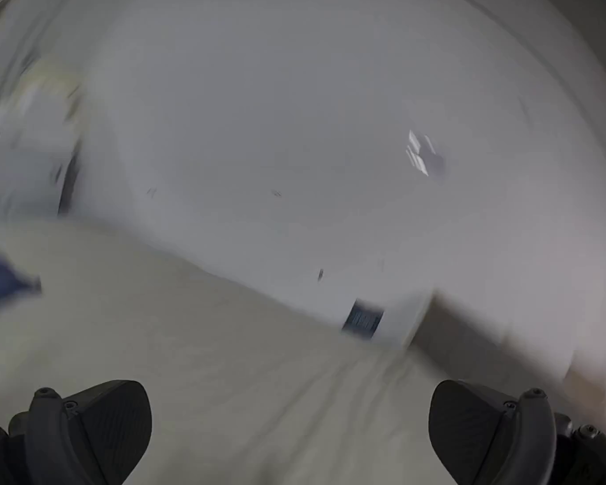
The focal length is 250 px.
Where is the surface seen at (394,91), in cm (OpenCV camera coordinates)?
(50.5, -82.9, 116.8)

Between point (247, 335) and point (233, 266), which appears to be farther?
point (233, 266)

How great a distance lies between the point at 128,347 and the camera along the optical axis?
39.0cm

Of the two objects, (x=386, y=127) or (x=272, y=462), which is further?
(x=386, y=127)

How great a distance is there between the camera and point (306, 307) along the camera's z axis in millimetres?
1226

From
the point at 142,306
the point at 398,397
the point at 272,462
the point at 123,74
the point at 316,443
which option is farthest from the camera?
the point at 123,74

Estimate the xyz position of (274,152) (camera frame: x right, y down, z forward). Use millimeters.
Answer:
(-134, -443, 1181)

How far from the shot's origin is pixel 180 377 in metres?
0.391

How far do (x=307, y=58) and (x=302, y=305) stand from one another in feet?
4.339

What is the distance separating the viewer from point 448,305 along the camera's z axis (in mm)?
1042

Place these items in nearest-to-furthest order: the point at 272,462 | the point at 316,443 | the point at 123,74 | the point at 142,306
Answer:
the point at 272,462 → the point at 316,443 → the point at 142,306 → the point at 123,74

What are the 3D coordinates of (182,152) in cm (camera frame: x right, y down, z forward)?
(-61.8, -48.2, 116.9)

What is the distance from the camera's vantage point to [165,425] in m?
0.273

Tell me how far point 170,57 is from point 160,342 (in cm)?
157.6

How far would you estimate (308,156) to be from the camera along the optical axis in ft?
3.892

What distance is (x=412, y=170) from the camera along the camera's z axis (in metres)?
1.202

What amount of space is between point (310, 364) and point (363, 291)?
64.1 cm

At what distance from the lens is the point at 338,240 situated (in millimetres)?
1212

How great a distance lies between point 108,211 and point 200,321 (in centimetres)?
109.3

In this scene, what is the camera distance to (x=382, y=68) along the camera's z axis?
1153 millimetres

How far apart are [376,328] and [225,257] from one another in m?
0.865

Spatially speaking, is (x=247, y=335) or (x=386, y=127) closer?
(x=247, y=335)

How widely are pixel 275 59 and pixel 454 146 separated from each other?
1082 mm
